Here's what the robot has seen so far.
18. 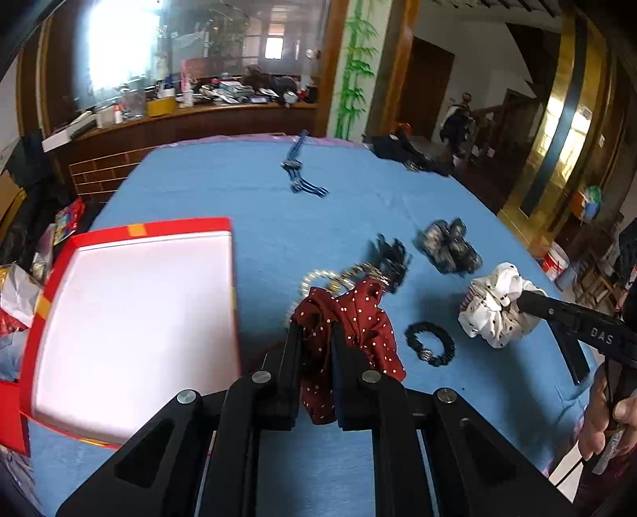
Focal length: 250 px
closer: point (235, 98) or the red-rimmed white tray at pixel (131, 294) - the red-rimmed white tray at pixel (131, 294)
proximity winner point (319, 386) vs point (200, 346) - point (319, 386)
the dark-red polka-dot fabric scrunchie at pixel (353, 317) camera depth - 12.5 centimeters
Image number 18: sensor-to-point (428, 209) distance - 45.9 centimeters
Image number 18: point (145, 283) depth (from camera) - 23.3 centimeters
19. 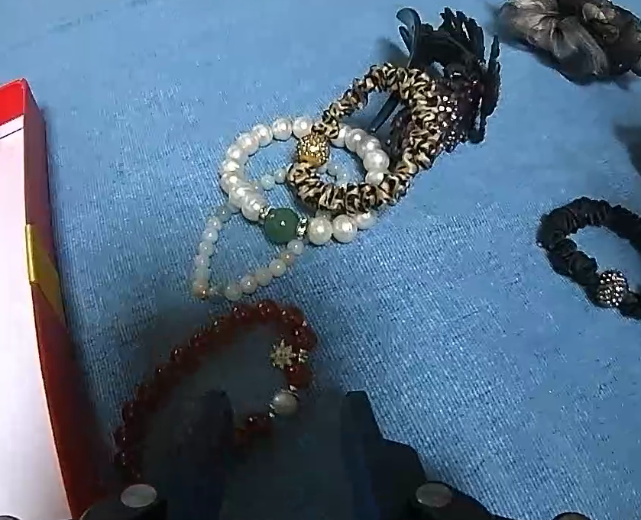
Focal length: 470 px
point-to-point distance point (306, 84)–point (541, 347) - 16.4 centimeters
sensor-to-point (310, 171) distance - 17.2 centimeters
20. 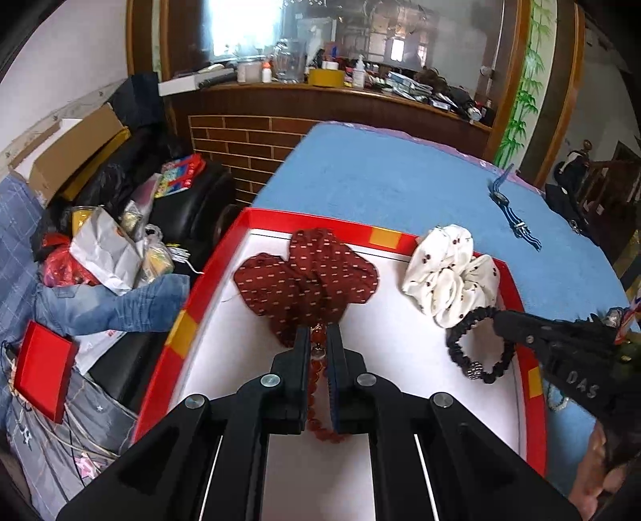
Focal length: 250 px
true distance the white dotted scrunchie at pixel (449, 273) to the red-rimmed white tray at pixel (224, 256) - 17.4 centimeters
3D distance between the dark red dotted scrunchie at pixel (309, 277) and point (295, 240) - 3.2 centimeters
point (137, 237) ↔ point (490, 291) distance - 85.2 centimeters
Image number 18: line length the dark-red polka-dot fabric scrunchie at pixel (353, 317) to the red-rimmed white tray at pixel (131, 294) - 24.7 centimeters
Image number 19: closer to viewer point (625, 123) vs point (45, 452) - point (45, 452)
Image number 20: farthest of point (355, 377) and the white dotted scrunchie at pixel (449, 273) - the white dotted scrunchie at pixel (449, 273)
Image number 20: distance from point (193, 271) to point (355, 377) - 70.7 centimeters
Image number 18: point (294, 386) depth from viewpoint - 7.7 centimeters
